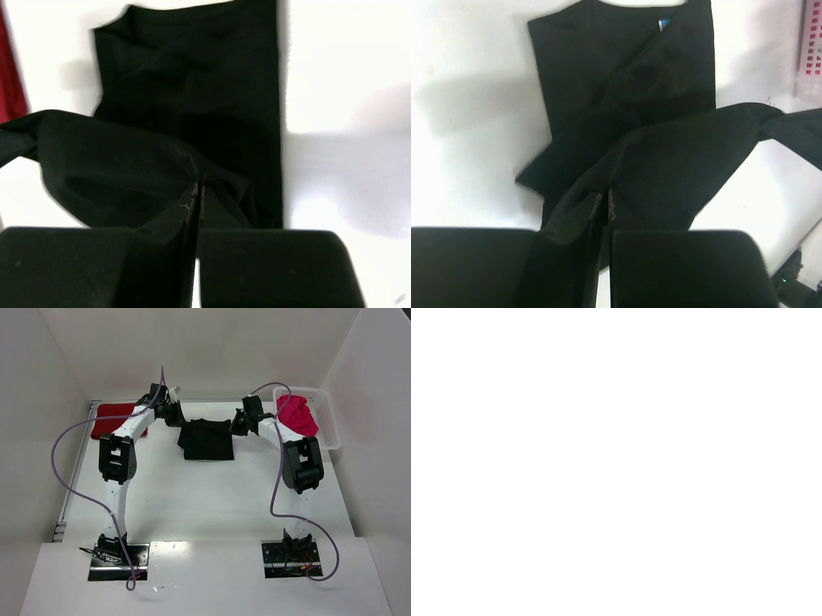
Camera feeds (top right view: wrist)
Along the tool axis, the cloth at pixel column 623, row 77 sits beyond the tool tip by 11.9 cm.
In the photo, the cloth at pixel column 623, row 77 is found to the right of the gripper.
